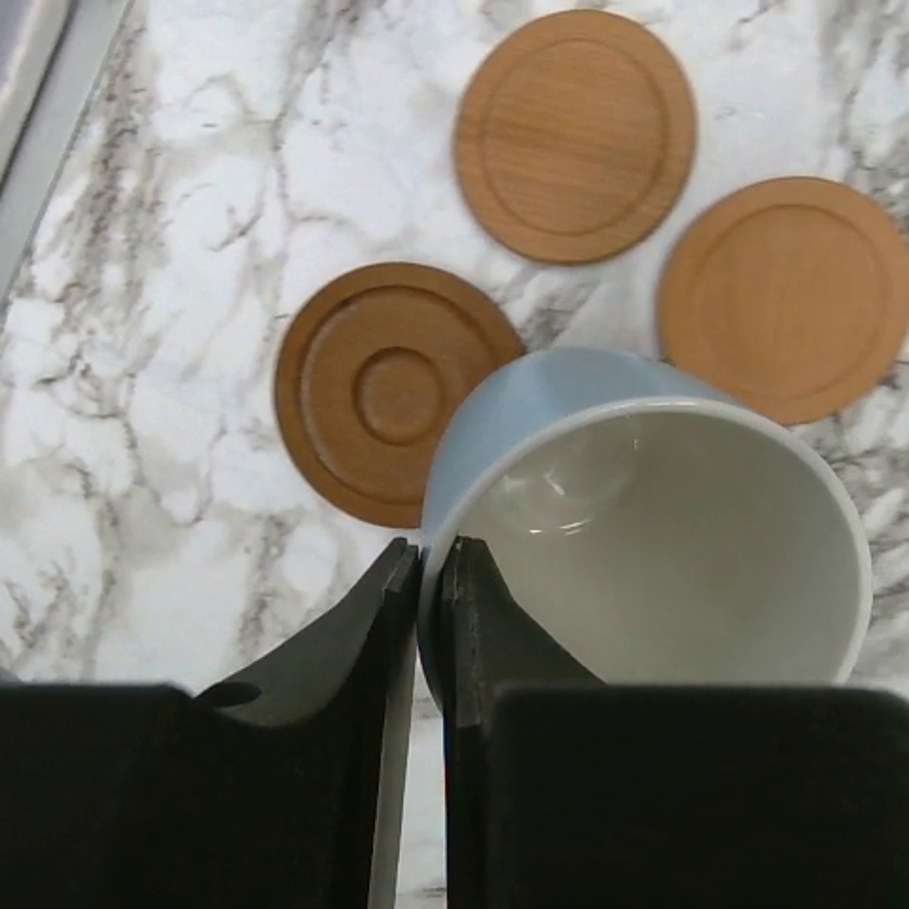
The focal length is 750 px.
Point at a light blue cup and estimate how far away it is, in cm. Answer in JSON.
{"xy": [677, 538], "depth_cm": 19.3}
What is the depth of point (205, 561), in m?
0.35
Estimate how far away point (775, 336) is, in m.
0.28
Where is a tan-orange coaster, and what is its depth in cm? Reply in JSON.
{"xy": [574, 124], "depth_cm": 27.5}
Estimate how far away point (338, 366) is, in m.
0.31
